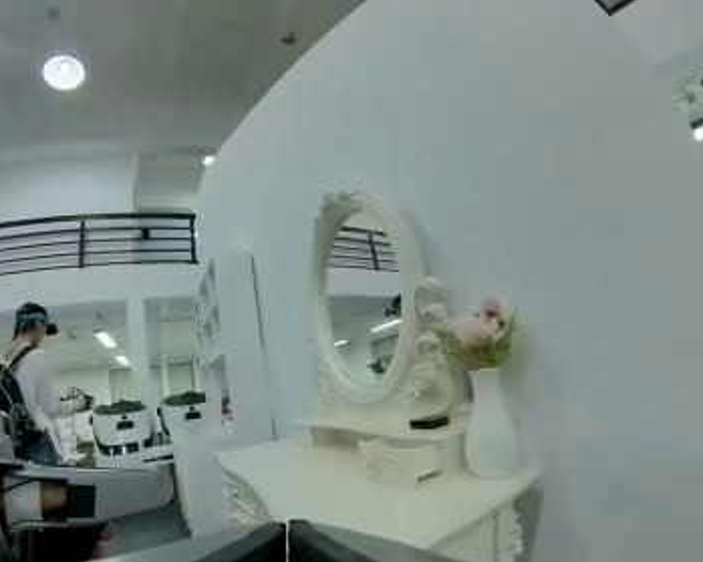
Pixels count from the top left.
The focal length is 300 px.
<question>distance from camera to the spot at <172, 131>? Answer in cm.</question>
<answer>Around 416.3 cm</answer>
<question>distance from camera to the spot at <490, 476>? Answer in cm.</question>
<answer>Around 46.8 cm</answer>
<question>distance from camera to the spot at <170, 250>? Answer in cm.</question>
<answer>Around 374.5 cm</answer>
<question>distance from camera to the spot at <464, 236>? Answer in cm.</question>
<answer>Around 74.3 cm</answer>
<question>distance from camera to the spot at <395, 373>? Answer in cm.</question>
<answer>Around 79.3 cm</answer>
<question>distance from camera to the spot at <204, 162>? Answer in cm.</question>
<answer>Around 475.8 cm</answer>
